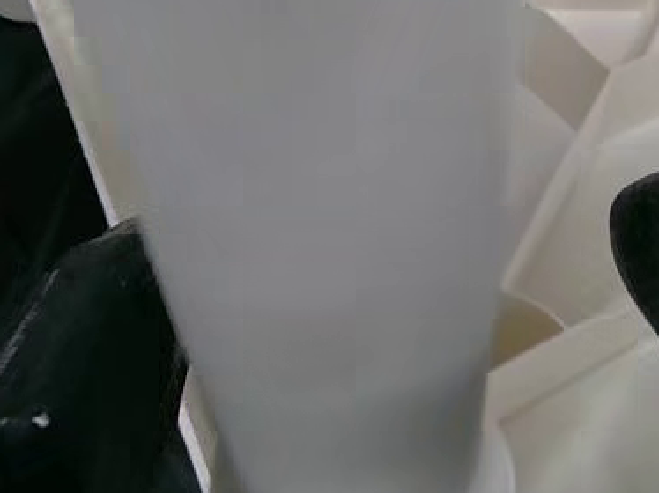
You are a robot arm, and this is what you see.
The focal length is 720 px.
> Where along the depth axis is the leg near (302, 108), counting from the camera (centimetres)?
5.3 cm
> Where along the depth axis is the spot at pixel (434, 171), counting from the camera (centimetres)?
6.0 cm
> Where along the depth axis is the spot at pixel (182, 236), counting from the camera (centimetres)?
6.5 cm
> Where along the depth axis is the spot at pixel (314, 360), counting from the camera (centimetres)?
6.7 cm
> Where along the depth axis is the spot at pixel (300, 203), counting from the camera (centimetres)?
5.8 cm
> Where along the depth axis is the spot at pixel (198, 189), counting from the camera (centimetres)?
6.2 cm
